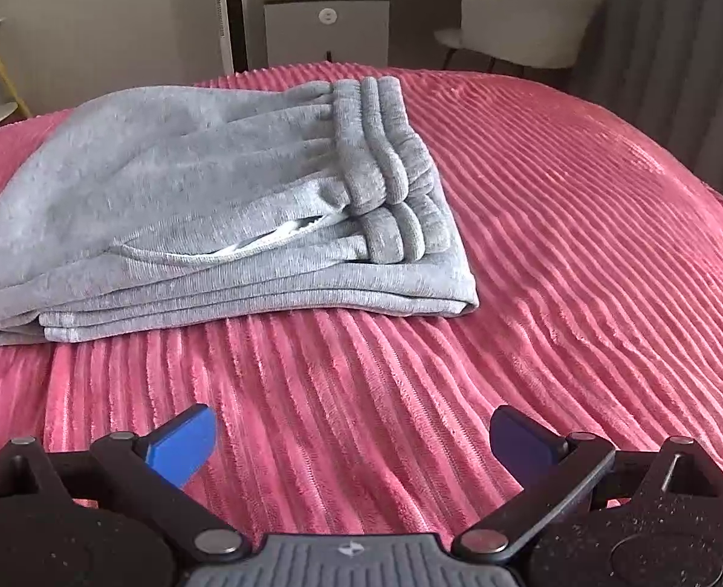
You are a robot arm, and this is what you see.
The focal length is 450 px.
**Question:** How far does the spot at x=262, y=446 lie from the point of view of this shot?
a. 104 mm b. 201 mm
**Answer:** b.

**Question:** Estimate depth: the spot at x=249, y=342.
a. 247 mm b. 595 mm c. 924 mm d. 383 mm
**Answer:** a.

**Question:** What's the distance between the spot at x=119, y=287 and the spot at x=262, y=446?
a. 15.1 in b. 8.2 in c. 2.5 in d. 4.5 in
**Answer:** d.

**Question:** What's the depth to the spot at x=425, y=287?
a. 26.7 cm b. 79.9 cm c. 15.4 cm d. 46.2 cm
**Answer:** a.

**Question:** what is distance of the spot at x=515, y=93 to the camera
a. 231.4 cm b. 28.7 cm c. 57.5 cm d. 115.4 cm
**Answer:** c.

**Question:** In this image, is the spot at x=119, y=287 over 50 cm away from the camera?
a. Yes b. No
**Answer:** b.

